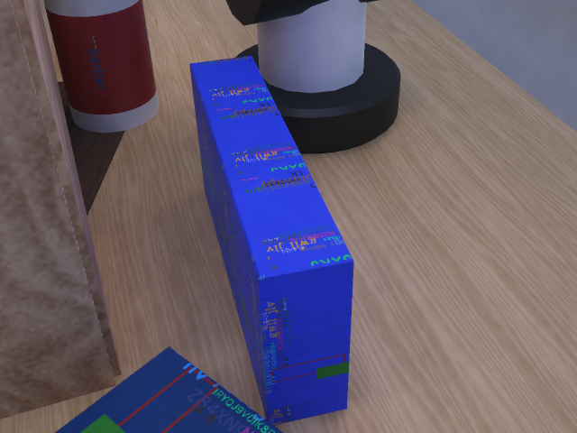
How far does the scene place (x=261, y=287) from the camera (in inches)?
9.89

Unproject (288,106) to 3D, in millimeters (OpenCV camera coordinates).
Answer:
(0, -74, 461)

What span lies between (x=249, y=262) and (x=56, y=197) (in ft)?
0.250

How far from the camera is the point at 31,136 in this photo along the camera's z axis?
23.8cm

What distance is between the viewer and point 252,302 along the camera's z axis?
0.915 feet

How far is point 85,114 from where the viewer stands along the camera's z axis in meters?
0.502

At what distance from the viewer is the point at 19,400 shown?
307 mm

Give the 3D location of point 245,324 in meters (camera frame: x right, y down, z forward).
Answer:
(-0.020, 0.051, 0.325)

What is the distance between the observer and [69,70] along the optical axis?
19.04 inches

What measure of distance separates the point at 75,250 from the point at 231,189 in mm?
68

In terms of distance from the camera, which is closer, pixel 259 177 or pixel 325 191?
pixel 259 177

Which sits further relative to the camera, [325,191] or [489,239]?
[325,191]

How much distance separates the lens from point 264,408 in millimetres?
304

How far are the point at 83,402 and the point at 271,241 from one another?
12.7cm

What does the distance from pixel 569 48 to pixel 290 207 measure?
41.4 cm

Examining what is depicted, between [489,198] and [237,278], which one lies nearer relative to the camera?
[237,278]

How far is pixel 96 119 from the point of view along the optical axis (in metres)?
0.501
